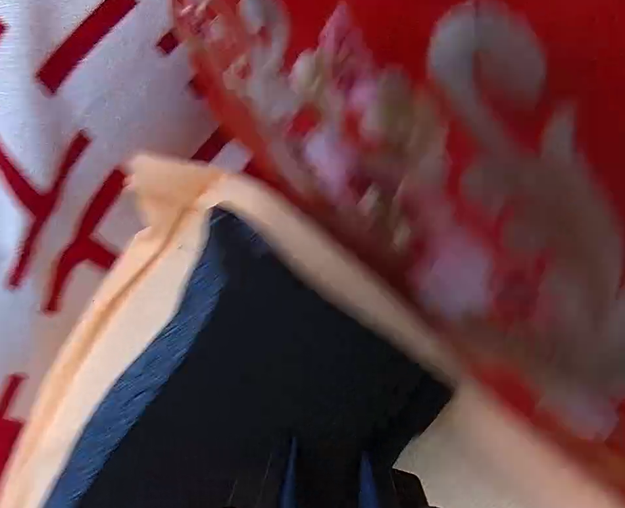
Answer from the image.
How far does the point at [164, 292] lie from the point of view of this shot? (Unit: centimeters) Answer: Roughly 23.8 cm from the viewpoint.
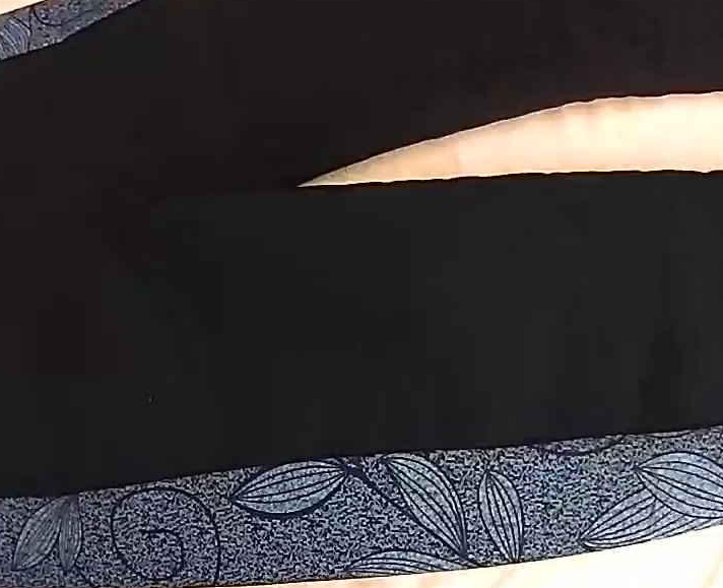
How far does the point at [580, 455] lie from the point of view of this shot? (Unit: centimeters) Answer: Roughly 25.4 cm from the viewpoint.
